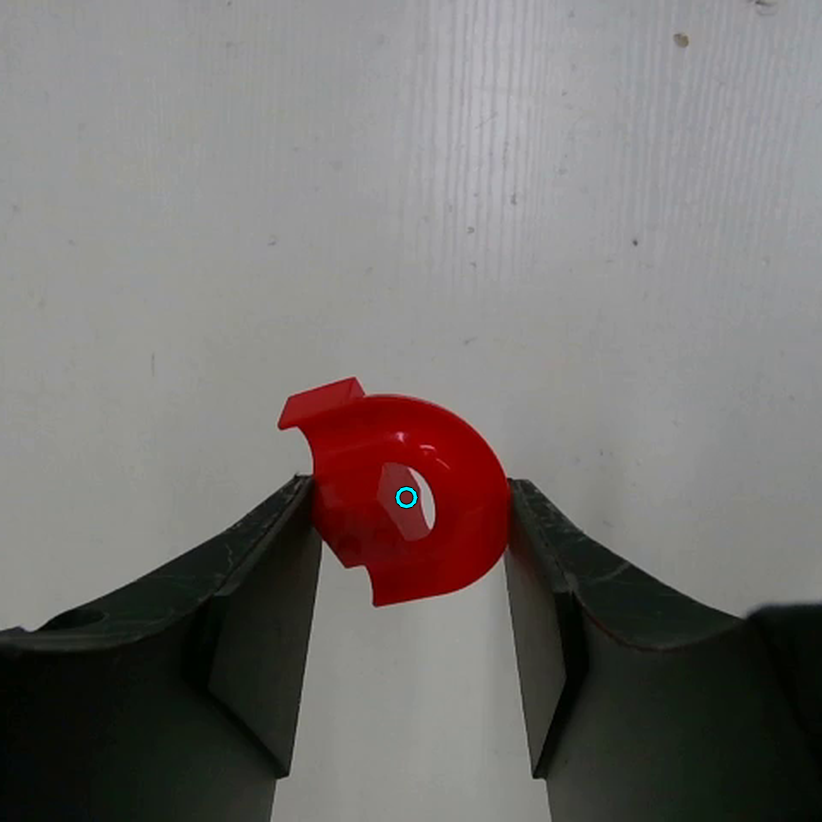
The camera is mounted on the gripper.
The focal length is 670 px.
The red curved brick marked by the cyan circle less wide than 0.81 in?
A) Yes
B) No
B
